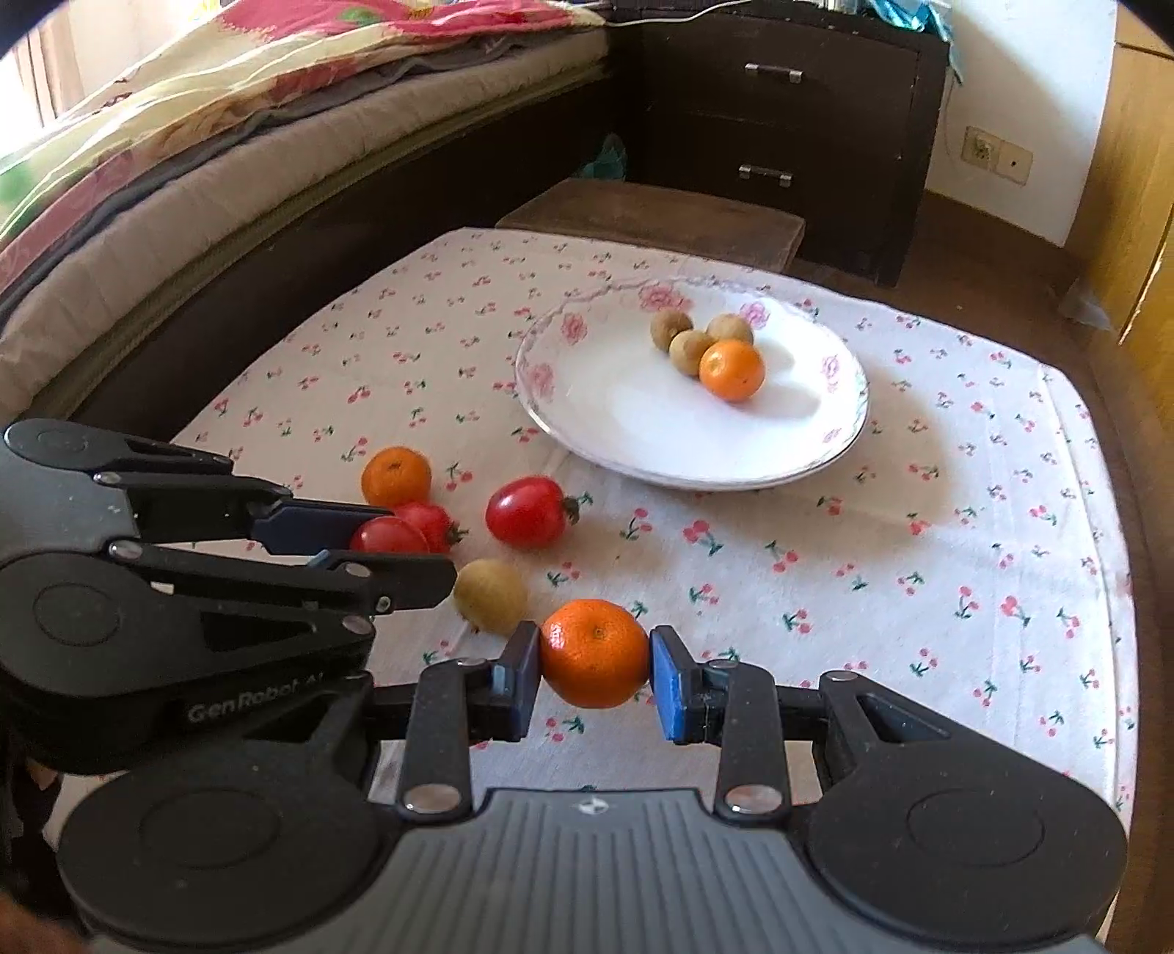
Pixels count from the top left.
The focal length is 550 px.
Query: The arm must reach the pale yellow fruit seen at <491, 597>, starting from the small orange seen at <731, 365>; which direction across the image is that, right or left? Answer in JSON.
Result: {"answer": "left"}
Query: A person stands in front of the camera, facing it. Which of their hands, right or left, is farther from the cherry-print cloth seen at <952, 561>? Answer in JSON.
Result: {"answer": "right"}
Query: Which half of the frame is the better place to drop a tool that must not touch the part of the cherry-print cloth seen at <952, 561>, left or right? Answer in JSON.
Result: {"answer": "left"}
